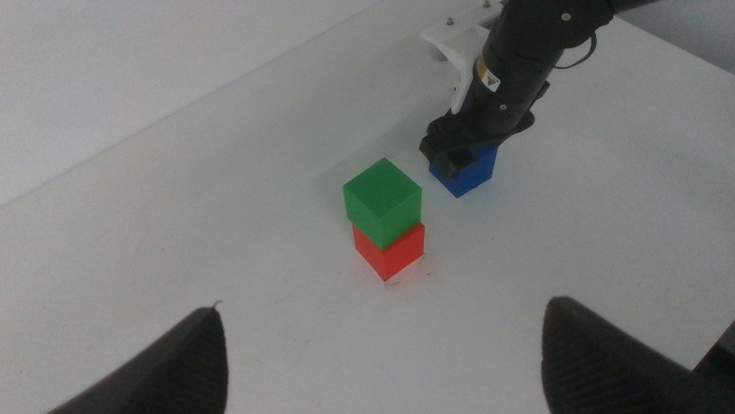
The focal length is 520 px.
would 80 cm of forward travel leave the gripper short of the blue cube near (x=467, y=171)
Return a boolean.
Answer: false
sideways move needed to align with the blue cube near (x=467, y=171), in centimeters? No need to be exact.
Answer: right: 10 cm
